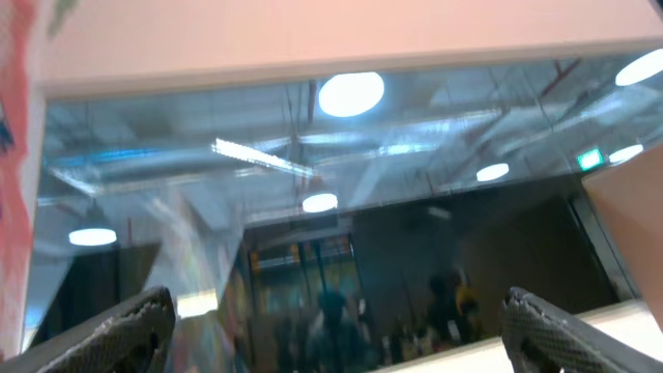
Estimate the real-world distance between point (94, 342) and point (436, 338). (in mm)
approximately 944 mm
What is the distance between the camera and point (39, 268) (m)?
approximately 0.831 m
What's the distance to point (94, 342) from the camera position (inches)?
approximately 2.6 in
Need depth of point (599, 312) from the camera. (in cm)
approximately 94.5 cm
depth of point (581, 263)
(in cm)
approximately 101.5 cm
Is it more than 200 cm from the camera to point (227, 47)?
no
